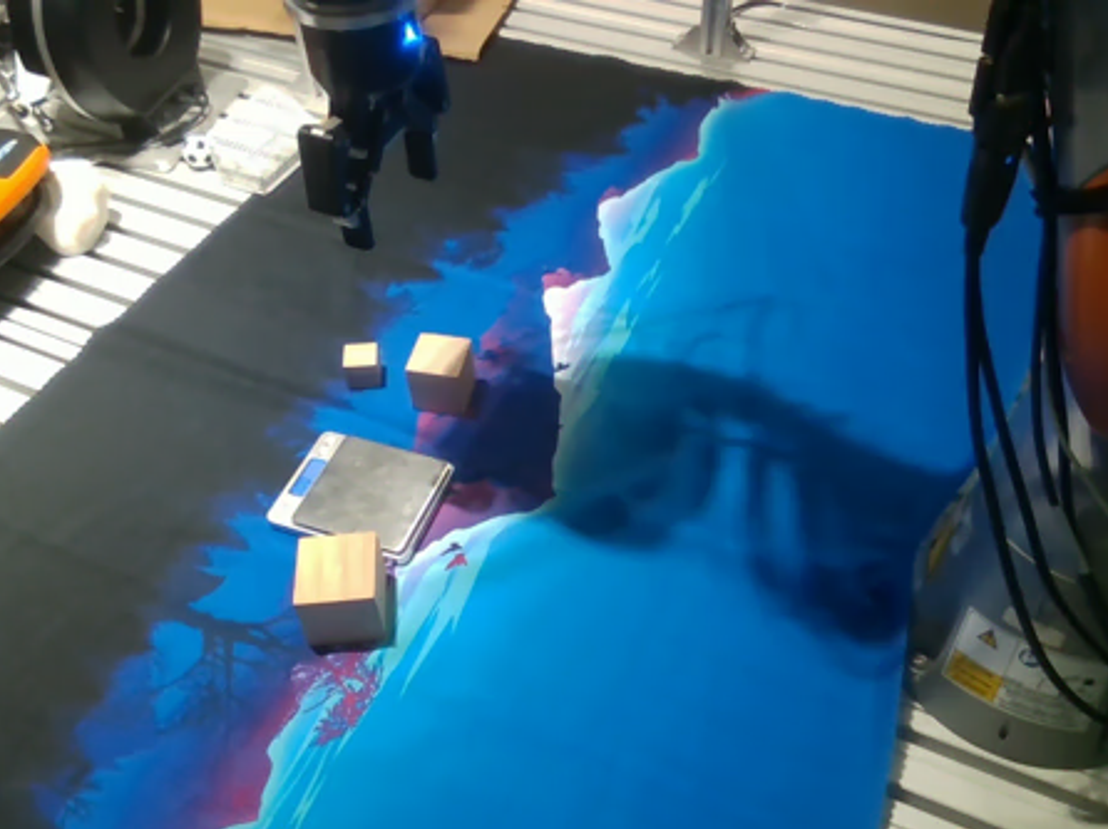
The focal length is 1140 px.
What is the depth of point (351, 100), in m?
0.730
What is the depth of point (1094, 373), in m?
0.515
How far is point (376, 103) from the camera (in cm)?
75.3
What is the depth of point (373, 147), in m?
0.756
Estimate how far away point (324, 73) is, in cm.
72.3
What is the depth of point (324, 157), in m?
0.728
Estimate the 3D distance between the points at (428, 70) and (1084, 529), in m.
0.524
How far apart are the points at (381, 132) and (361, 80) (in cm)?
4.5
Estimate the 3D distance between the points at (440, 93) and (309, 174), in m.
0.135
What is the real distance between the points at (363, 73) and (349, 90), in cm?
1.7
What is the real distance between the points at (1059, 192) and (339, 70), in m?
0.430
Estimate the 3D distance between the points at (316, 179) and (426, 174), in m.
0.133
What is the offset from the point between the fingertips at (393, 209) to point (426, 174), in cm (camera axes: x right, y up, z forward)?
2.1, 3.1, 2.2
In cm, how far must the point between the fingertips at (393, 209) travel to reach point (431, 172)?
4.4
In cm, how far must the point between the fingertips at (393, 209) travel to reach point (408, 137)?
5.5
